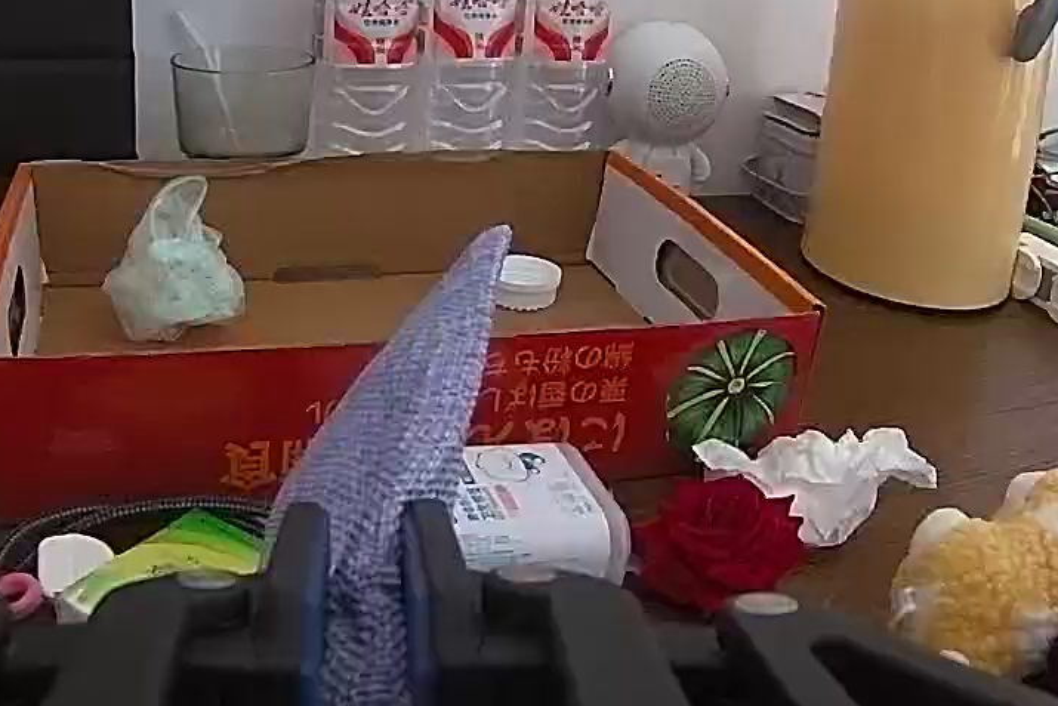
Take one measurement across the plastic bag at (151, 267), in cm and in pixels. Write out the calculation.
Actual size ≈ 5.9 cm
Edges: (104, 285), (221, 243)
Size in pixels = √((221 - 104)² + (285 - 243)²) = 124 px
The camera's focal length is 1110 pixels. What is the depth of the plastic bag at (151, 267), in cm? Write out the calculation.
Distance = focal length × actual size / size in pixels = 1110 × 5.9 / 124 = 52.8 cm
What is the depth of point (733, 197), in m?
0.780
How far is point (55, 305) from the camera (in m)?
0.552
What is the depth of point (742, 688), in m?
0.085
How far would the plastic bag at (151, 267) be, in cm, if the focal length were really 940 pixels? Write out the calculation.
Distance = focal length × actual size / size in pixels = 940 × 5.9 / 124 = 44.7 cm
